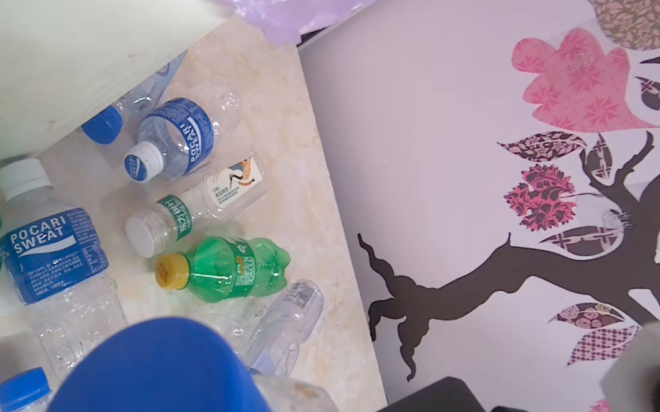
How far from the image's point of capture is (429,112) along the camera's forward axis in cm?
73.4

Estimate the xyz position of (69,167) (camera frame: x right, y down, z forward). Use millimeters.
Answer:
(-225, -33, 324)

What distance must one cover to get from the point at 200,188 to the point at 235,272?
82mm

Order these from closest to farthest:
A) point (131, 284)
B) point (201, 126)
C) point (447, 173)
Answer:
point (131, 284) < point (201, 126) < point (447, 173)

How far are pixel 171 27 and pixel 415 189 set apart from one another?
2.009 feet

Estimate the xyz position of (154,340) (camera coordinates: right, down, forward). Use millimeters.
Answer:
(-26, 18, 56)

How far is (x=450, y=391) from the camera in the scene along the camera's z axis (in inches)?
6.79

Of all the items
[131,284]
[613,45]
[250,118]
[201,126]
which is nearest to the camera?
[131,284]

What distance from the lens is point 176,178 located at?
0.388m

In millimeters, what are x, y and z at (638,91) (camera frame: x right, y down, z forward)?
(366, -127, 623)

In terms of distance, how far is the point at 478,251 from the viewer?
70.6 cm

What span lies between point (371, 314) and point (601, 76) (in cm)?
45.6

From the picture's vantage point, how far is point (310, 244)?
626mm

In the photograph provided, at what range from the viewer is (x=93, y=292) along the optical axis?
10.12 inches

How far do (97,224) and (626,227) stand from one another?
0.640 metres

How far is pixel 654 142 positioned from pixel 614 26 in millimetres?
145

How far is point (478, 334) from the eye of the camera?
710 millimetres

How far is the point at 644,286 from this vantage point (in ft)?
2.041

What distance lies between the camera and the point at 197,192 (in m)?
0.382

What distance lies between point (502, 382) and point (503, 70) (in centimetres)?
43.6

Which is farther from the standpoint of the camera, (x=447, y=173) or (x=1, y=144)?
(x=447, y=173)

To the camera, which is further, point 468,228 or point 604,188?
point 468,228
